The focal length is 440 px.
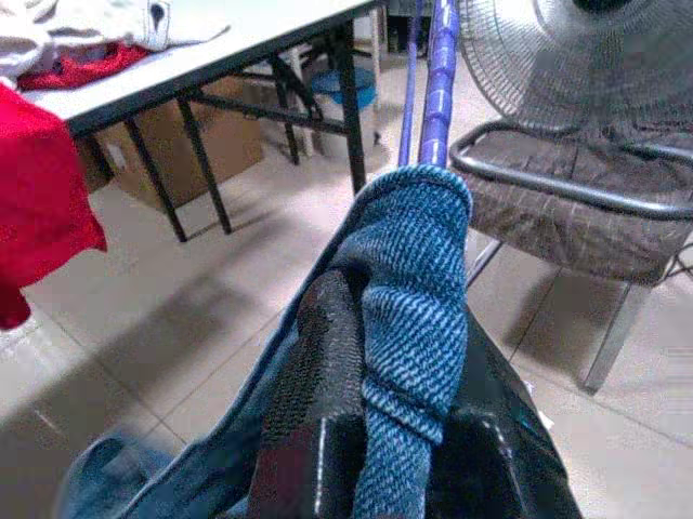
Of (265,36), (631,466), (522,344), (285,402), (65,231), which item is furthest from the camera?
(522,344)

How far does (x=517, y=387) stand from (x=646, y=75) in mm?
778

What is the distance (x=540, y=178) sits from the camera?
0.762 metres

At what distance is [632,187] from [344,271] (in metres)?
0.853

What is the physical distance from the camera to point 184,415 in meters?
0.942

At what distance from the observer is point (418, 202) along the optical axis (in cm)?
6.6

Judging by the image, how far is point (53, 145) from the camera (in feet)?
1.389

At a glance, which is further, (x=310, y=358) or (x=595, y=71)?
(x=595, y=71)

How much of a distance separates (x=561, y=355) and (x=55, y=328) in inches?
49.84

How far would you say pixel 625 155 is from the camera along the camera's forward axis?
2.790 ft

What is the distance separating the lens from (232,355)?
1054 millimetres

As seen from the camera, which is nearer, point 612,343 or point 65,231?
point 65,231

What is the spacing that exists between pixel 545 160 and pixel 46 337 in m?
1.256

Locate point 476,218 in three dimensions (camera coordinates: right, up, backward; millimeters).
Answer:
(241, 80, -842)

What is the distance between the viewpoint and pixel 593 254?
2.421 ft

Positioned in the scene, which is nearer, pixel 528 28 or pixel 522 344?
pixel 528 28

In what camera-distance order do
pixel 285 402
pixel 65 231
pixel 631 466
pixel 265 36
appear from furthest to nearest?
pixel 631 466, pixel 265 36, pixel 65 231, pixel 285 402

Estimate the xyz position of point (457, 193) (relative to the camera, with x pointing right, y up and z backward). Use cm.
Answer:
(1.6, 1.0, -6.6)

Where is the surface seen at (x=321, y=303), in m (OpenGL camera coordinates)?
(-0.005, -0.007, -0.074)

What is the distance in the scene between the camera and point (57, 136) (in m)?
0.423

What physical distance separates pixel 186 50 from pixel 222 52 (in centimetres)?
6.2

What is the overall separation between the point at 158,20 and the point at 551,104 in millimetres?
676

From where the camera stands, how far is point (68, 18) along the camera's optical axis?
53.0cm
